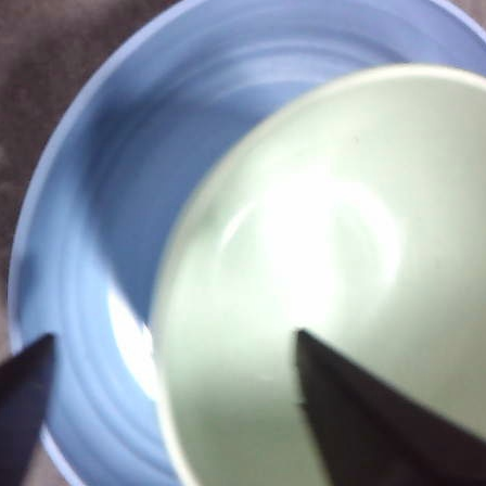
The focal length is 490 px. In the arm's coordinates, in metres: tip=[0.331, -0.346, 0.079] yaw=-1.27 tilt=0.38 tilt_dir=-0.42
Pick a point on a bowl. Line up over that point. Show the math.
Bowl: at (343, 247)
Where the gripper would land: (160, 320)
Offset right in the picture ≈ 0.073 m
Offset up in the picture ≈ 0.017 m
Picture right, in the arm's axes = (cos(yaw), sin(yaw)) = (cos(-1.27), sin(-1.27)) = (0.296, -0.955)
Picture up, in the arm's axes = (-sin(yaw), cos(yaw)) = (0.955, 0.296)
Move = offset right × picture right + offset up × picture up = 0.073 × (0.296, -0.955) + 0.017 × (0.955, 0.296) = (0.038, -0.065) m
Goal = tip + move = (0.331, -0.346) + (0.038, -0.065) = (0.369, -0.411) m
Distance to move = √(0.038² + (-0.065)²) = 0.075 m
Already lined up (within 0.02 m)? 0.075 ≥ 0.02, so no
